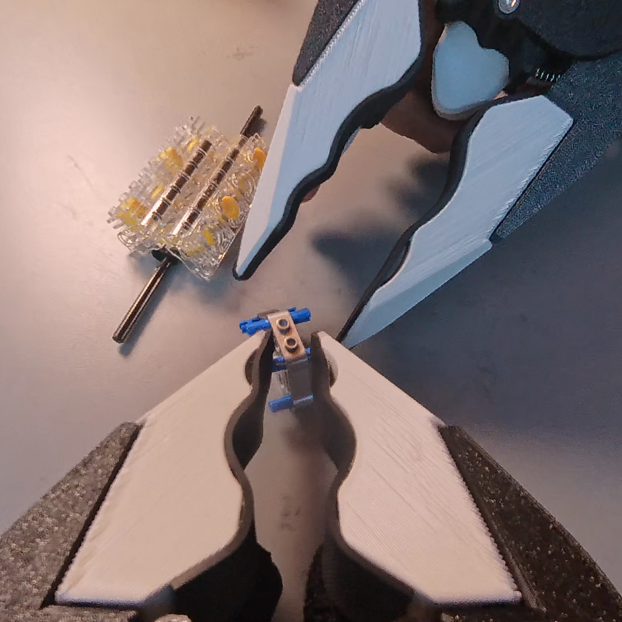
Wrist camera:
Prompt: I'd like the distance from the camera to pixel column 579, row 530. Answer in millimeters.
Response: About 158 millimeters

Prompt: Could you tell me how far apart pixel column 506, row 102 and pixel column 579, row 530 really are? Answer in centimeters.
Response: About 14.8 centimeters

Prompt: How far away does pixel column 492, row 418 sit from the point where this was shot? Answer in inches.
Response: About 7.1 inches

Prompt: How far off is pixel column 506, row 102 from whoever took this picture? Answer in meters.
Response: About 0.155 meters

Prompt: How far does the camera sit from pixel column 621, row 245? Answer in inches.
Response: About 9.5 inches

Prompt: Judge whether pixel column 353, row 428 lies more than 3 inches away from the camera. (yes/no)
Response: Yes

